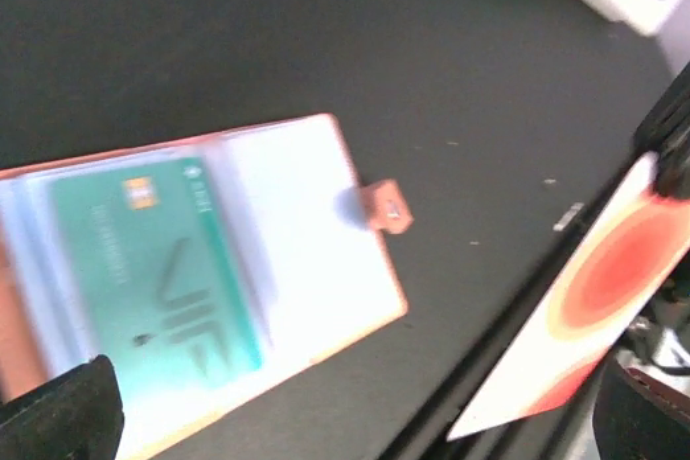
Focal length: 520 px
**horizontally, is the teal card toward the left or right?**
left

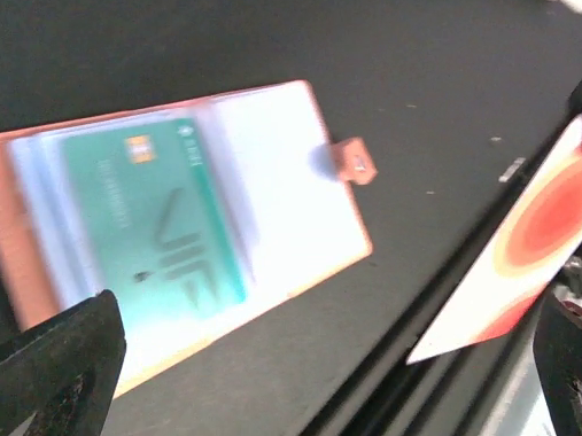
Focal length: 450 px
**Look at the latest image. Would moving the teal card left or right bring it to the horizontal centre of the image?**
right

